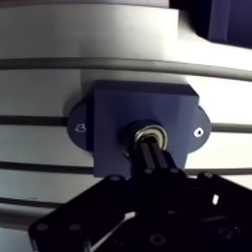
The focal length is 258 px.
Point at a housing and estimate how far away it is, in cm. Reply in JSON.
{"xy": [141, 107], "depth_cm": 18.0}
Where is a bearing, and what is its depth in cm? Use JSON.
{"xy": [148, 133], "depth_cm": 17.8}
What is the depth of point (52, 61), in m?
0.195
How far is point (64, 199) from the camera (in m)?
0.256
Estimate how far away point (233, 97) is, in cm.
19.8
